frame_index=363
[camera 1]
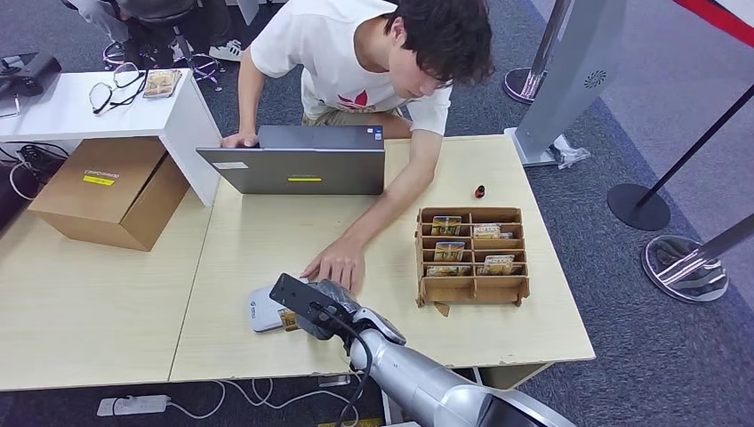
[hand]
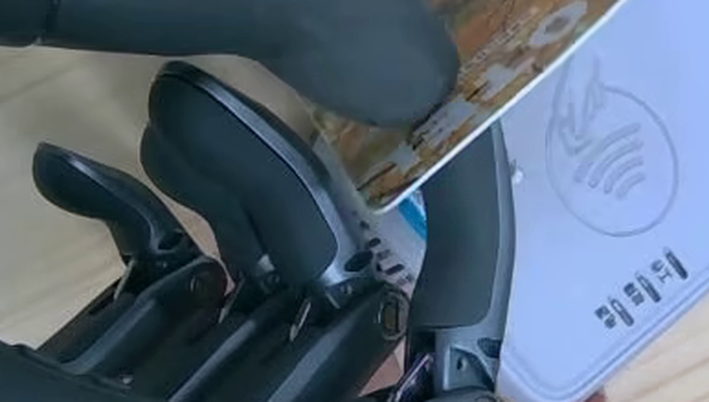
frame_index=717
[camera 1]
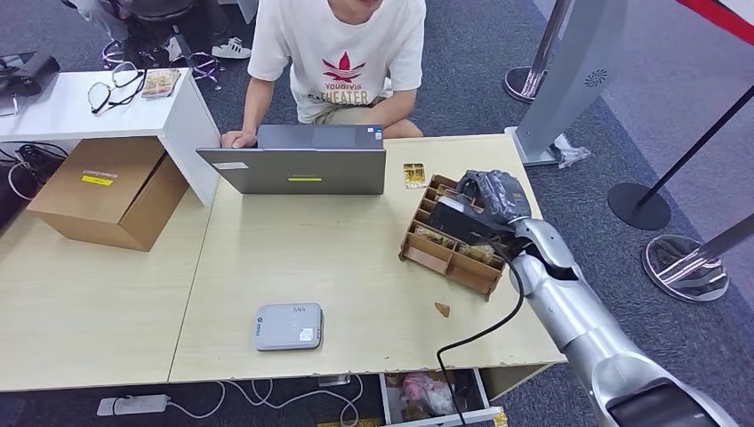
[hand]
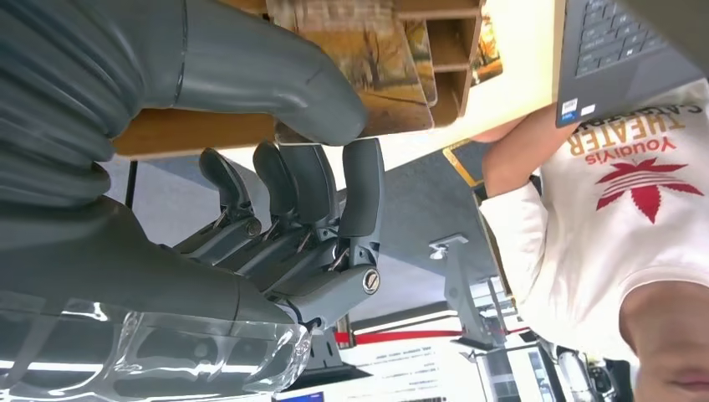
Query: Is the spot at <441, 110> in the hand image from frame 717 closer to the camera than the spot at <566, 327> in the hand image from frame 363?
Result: no
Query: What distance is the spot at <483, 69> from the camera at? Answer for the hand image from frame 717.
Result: 14.8 inches
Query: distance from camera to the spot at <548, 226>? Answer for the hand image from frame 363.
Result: 6.8 inches
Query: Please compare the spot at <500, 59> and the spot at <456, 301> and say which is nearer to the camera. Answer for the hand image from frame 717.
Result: the spot at <500, 59>
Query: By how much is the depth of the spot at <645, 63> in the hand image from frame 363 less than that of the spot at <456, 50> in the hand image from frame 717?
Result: 1.1 inches
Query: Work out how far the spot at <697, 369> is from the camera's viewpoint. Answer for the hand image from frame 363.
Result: 8.3 inches
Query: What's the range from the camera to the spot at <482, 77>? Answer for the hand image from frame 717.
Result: 15.2 inches
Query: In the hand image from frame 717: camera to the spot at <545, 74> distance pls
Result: 15.5 inches
